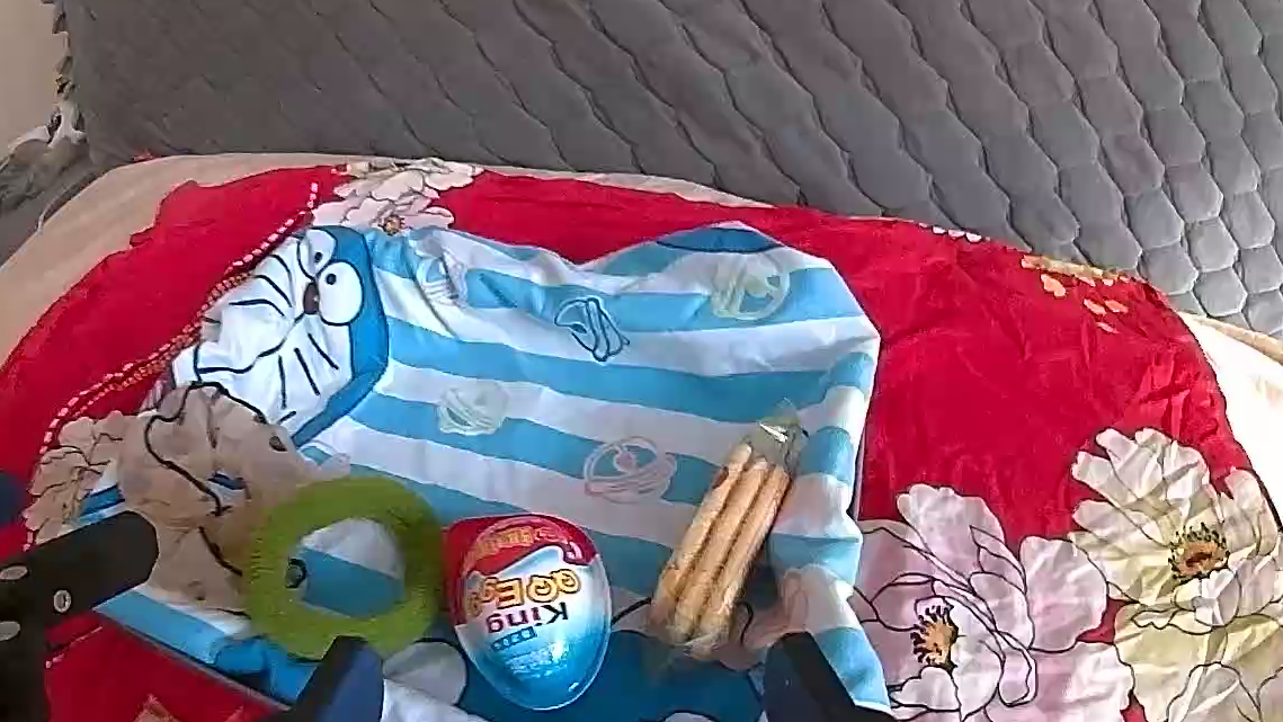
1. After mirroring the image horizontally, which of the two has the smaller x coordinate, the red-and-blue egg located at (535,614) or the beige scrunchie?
the red-and-blue egg
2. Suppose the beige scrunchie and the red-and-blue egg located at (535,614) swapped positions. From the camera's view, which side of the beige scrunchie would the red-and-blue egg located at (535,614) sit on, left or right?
left
